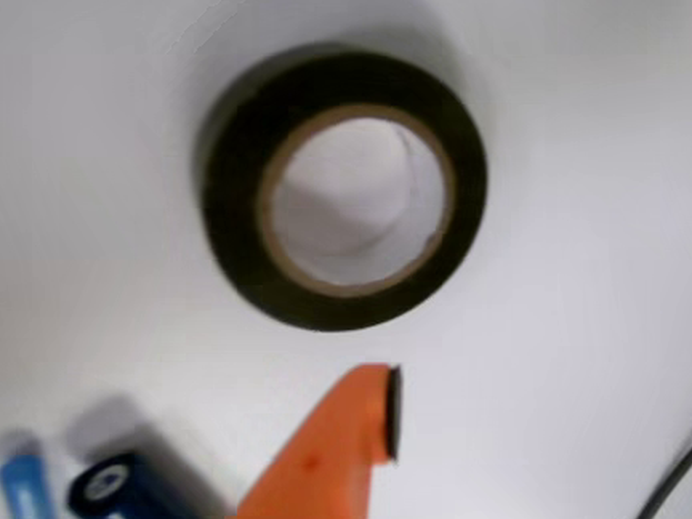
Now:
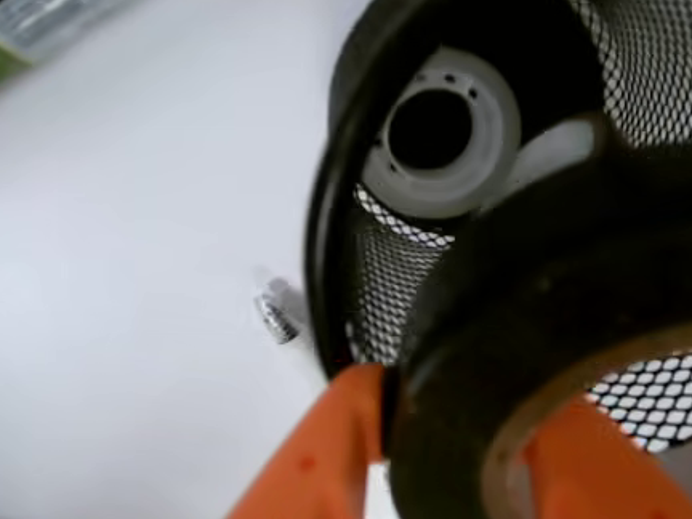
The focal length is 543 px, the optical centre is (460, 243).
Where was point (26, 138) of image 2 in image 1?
out of view
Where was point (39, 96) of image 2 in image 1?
out of view
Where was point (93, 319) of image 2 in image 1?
out of view
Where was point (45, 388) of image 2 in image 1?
out of view
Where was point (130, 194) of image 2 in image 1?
out of view
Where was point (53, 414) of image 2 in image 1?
out of view
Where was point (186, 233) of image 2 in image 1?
out of view
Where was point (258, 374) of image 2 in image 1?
out of view
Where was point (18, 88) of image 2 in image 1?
out of view
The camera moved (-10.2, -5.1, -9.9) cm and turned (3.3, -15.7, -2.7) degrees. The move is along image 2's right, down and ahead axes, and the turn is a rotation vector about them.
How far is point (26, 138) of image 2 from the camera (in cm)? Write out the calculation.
In image 1: out of view, so can't triangulate
Estimated depth ≈ 14.1 cm
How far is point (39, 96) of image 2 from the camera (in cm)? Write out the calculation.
In image 1: out of view, so can't triangulate
Estimated depth ≈ 13.8 cm
